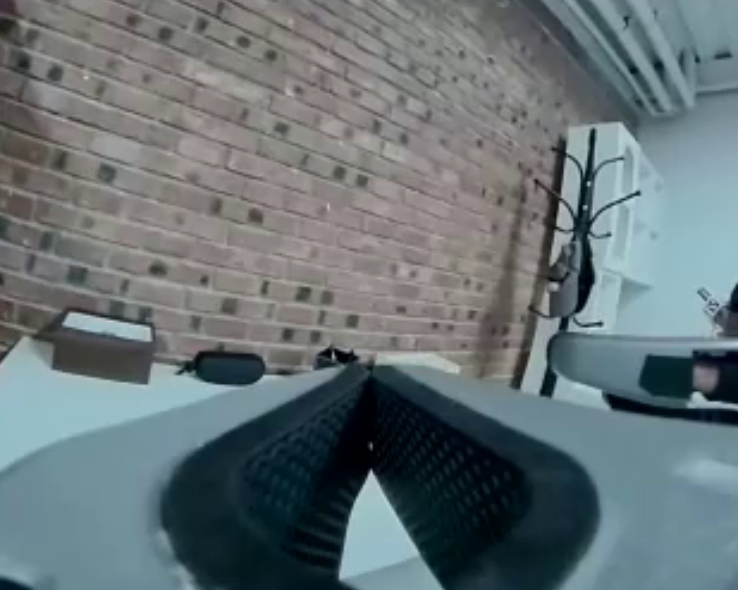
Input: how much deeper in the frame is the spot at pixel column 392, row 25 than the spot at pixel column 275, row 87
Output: 12.9 cm.
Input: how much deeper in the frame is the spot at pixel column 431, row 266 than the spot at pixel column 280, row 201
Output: 35.4 cm.
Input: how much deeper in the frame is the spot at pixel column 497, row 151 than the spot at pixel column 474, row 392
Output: 122.3 cm.
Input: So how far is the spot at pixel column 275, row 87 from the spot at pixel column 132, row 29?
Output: 37.6 cm.
